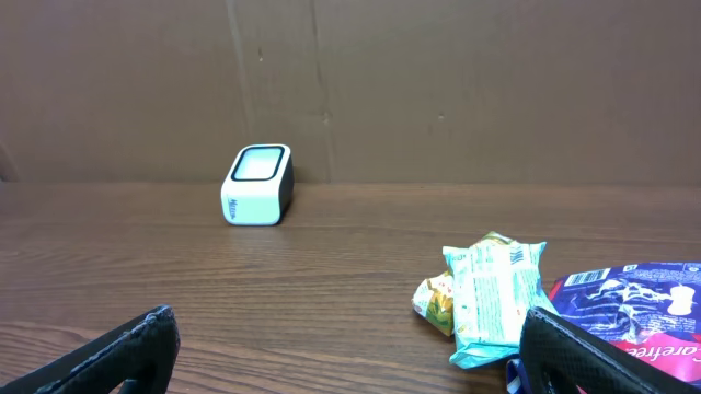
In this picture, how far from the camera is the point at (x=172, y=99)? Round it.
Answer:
67 cm
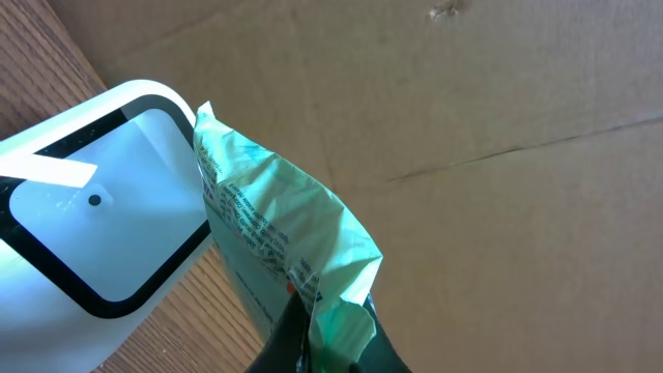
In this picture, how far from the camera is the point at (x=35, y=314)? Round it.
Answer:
13 cm
